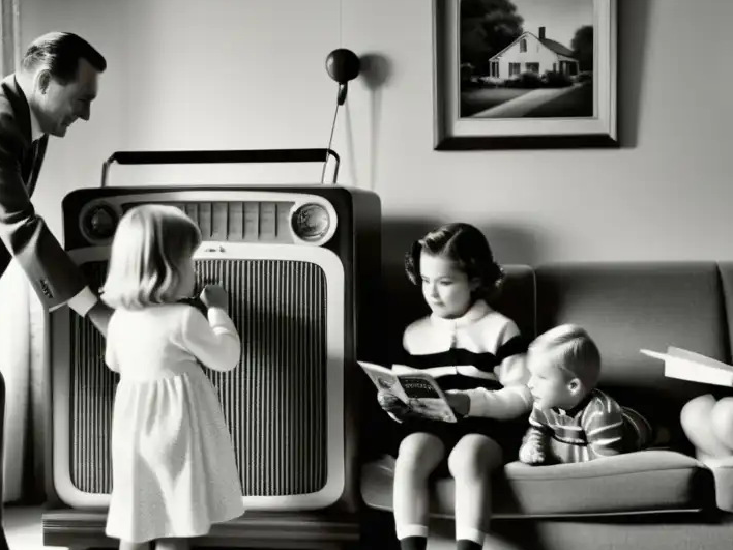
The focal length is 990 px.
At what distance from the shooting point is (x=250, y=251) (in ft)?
7.22

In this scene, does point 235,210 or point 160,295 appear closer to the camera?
point 160,295

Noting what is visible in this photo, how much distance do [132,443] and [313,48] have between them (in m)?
1.31

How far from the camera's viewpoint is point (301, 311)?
219 centimetres

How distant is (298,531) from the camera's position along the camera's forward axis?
2.19 m

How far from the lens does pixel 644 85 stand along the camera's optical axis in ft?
8.36

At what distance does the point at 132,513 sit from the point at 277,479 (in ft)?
1.65

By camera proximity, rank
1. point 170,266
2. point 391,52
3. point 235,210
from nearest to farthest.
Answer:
point 170,266 < point 235,210 < point 391,52

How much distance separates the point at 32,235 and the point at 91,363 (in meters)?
0.44

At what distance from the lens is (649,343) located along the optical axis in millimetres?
2314

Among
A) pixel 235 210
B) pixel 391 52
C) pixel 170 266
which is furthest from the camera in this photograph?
pixel 391 52

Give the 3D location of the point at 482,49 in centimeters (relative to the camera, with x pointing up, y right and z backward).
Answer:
(59, 31, -258)

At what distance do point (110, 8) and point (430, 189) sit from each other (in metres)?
1.00

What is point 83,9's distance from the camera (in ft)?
8.94

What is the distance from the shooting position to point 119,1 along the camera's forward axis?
2.72 metres

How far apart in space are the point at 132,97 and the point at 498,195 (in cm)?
103

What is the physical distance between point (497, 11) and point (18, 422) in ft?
5.48

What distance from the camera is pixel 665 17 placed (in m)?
2.53

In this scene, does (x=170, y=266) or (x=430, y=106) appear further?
(x=430, y=106)

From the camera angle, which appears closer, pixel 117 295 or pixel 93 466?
pixel 117 295

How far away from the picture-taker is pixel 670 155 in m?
2.55

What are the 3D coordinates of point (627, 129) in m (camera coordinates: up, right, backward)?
(0.38, 0.68, -2.56)

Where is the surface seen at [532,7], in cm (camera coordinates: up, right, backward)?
(70, 43, -256)
